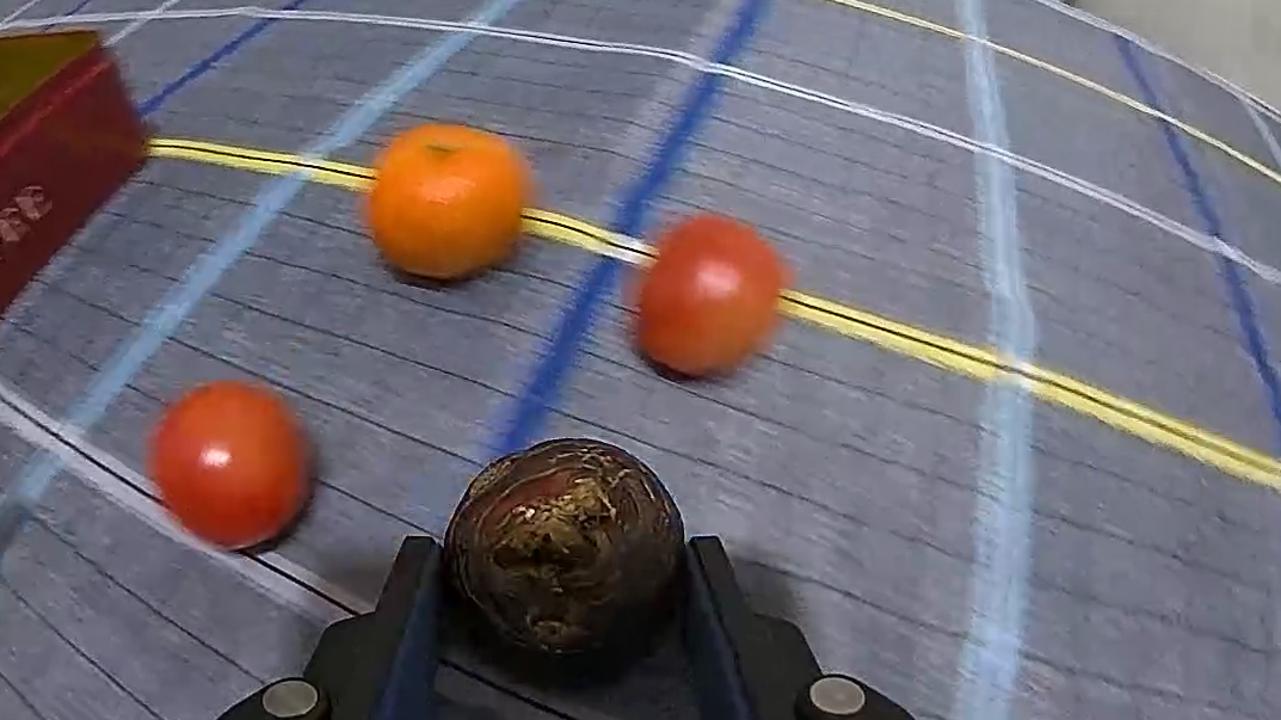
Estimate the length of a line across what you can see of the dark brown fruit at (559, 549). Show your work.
Actual span ~ 3.7 cm
Edge pixels: (478, 474), (653, 636)
Apparent span = sqrt((653 - 478)**2 + (636 - 474)**2) = 238 px
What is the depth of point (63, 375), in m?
0.160
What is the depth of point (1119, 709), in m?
0.099
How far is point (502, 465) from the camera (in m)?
0.115
